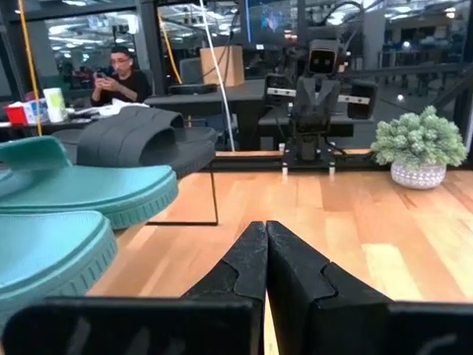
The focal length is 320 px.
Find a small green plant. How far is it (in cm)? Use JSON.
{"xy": [418, 139], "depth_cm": 55.7}
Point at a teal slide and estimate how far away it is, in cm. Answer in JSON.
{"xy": [43, 185], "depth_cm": 28.8}
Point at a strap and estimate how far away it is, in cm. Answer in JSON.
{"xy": [113, 141], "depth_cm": 32.1}
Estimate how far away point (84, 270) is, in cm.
16.1
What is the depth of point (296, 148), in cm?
81.3
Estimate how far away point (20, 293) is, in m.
0.14
